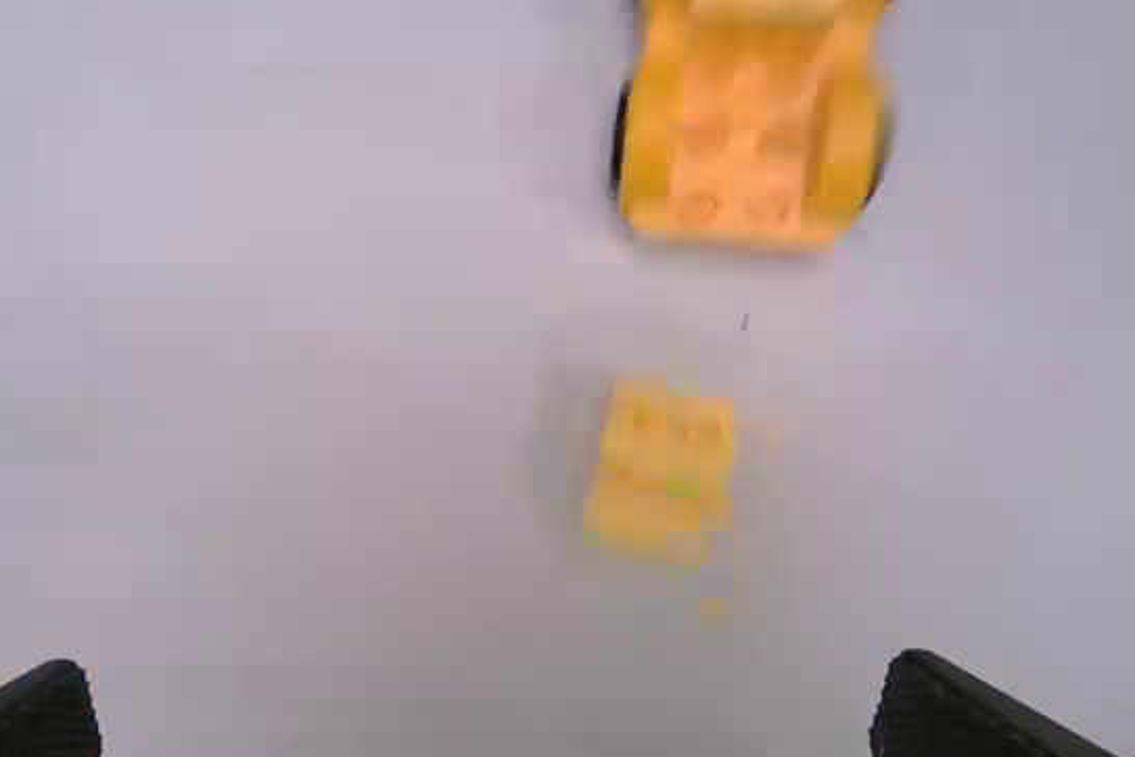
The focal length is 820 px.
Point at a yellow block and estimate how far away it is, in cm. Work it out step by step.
Position in the image: (659, 471)
Endpoints: (648, 552), (682, 393)
Size in the image = √((682 − 648)² + (552 − 393)²) = 163 px
Physical size ≈ 4.4 cm
Depth = focal length × physical size ÷ size in the image = 820 × 4.4 ÷ 163 = 22.1 cm
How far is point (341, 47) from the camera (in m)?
0.215
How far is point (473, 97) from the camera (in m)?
0.211
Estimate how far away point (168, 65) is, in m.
0.224
